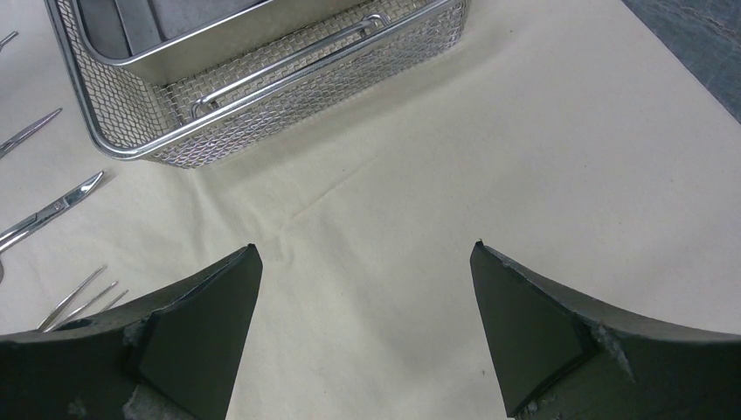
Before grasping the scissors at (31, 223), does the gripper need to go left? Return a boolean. true
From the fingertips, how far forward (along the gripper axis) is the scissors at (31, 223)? 0.092m
